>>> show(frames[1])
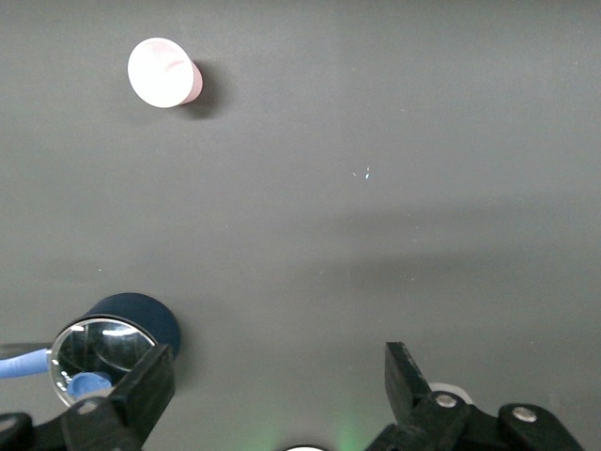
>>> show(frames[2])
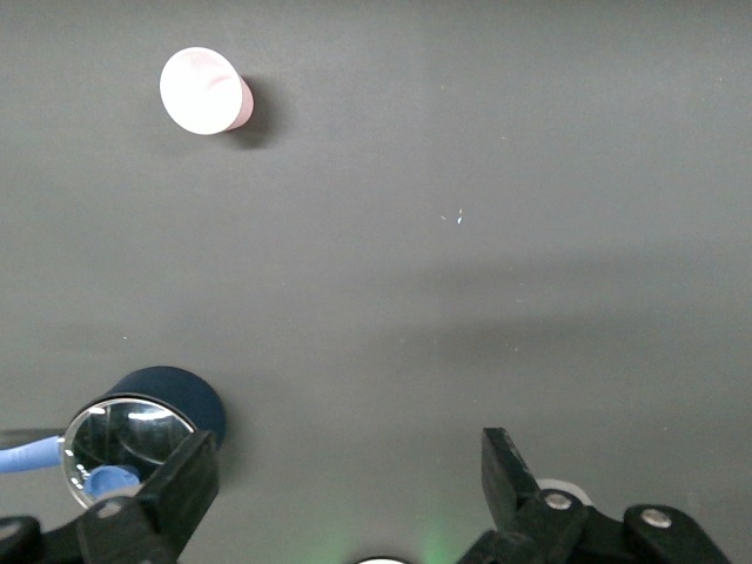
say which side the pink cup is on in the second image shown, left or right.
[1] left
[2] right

[1] left

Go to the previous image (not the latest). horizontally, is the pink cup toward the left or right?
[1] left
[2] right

[1] left

